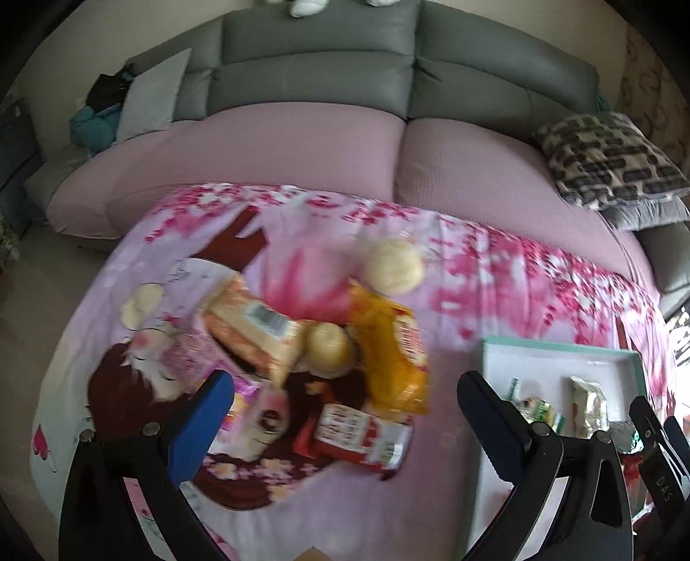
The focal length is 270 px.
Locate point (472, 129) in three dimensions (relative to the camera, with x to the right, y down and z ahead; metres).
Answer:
(0.374, -0.490, 0.594)

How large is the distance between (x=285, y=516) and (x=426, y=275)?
0.27m

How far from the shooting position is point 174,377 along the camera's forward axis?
206 millimetres

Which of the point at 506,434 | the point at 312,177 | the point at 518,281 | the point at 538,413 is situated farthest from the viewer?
the point at 312,177

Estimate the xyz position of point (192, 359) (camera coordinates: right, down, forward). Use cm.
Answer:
(-12.3, 5.1, 18.5)

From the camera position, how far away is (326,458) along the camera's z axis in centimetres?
18.0

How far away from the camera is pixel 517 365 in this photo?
0.22m

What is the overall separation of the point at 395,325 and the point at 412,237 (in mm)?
160

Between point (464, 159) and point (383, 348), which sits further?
point (464, 159)

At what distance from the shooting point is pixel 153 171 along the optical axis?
18.99 inches

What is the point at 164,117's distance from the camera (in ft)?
2.28

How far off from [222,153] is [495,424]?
0.62 m

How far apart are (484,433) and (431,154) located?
1.799 feet

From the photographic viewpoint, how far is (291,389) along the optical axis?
212 mm

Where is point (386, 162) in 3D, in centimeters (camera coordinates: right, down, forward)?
(8.6, -27.5, 48.8)

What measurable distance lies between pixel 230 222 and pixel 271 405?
23.8cm

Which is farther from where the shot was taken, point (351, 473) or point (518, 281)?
point (518, 281)

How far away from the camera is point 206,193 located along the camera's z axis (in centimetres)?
36.9

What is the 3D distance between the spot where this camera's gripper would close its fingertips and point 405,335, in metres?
0.08

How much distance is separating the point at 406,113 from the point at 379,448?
92.2cm

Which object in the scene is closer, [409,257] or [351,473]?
[351,473]

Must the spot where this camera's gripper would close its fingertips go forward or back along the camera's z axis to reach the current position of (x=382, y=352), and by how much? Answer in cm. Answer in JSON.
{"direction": "forward", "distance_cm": 5.2}

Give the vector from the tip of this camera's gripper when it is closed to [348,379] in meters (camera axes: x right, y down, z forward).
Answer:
(0.004, 0.035, 0.088)

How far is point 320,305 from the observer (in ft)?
0.84

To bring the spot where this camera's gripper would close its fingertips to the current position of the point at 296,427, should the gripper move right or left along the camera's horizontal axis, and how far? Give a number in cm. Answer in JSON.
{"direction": "left", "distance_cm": 3.8}

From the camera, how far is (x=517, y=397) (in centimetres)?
19.5

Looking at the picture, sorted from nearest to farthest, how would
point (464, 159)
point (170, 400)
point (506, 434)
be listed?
1. point (506, 434)
2. point (170, 400)
3. point (464, 159)
